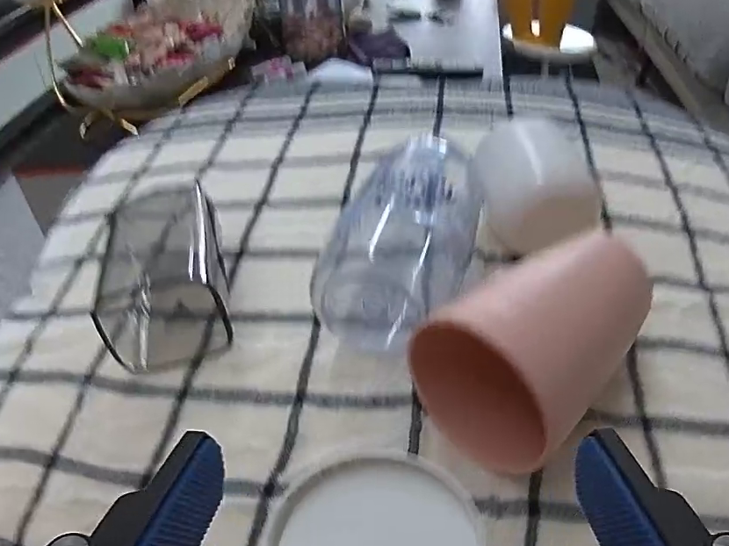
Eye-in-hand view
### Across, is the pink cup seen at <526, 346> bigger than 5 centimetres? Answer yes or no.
yes

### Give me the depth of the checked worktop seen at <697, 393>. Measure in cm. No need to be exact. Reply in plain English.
Relative to the camera, the checked worktop seen at <697, 393> sits at a depth of 25 centimetres.

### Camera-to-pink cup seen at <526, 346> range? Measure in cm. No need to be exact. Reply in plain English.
In this image, the depth of the pink cup seen at <526, 346> is roughly 19 centimetres.

